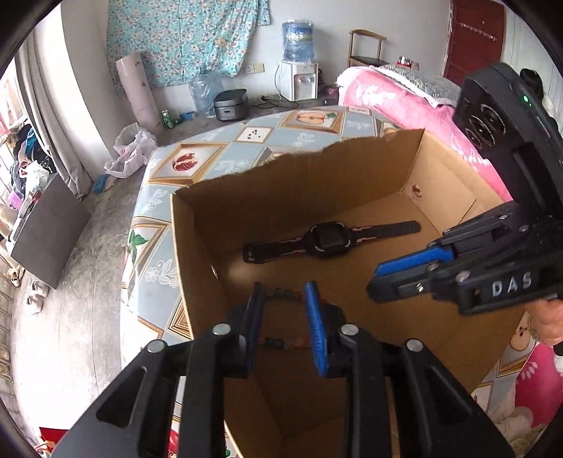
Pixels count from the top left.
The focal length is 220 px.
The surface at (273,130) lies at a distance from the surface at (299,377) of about 429 mm.
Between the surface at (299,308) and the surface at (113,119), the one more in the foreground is the surface at (299,308).
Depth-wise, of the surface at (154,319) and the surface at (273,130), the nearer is the surface at (154,319).
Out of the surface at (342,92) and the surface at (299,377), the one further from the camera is the surface at (342,92).
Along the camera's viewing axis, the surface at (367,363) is 57 mm out.
